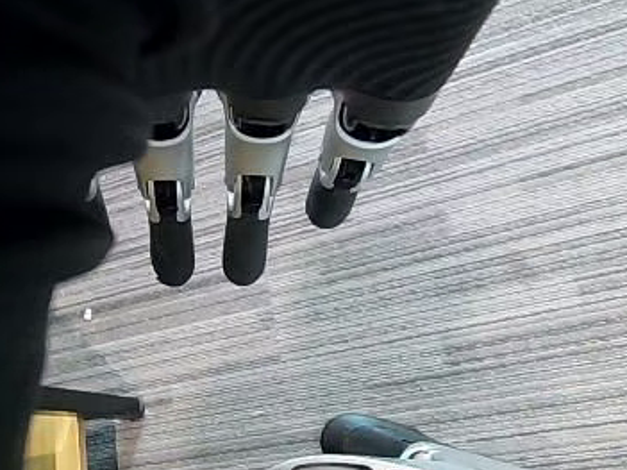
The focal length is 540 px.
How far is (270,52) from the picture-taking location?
0.075 metres

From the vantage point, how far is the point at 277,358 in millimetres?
585

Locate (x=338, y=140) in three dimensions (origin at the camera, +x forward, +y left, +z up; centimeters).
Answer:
(13.0, -0.5, 2.2)

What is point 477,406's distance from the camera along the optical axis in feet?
1.740

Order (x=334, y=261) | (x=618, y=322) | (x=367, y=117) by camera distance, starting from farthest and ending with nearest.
(x=334, y=261), (x=618, y=322), (x=367, y=117)

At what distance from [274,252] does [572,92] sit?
33.8cm

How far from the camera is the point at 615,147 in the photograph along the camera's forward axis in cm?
57.7

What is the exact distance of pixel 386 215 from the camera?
608 mm

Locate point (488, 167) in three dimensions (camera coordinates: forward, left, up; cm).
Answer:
(60.0, -17.4, 6.7)

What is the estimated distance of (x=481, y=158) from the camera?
1.983 feet

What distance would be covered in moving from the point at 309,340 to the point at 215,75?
20.61 inches

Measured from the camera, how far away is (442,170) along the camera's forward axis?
610 mm

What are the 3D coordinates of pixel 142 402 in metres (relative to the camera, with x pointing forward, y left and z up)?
(0.601, 0.202, -0.199)

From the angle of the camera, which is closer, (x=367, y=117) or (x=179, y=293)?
(x=367, y=117)

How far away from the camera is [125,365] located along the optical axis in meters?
0.621

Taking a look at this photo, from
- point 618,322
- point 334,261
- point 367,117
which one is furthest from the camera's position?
point 334,261

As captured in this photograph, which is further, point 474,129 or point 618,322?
point 474,129

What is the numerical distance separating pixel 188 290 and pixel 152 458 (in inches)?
7.92

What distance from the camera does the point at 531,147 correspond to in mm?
596

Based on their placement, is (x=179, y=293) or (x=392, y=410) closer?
(x=392, y=410)

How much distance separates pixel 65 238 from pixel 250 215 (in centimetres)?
11.1

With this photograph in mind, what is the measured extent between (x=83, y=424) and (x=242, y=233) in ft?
1.540

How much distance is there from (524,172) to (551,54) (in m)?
0.130
